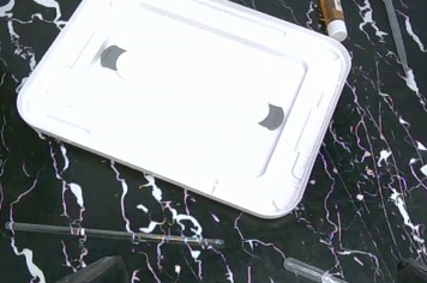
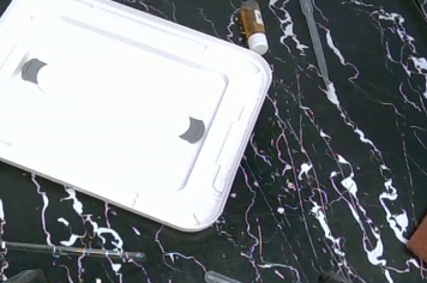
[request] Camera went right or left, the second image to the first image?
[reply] left
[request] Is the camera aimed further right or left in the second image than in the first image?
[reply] right
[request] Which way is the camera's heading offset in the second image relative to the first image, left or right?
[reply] right
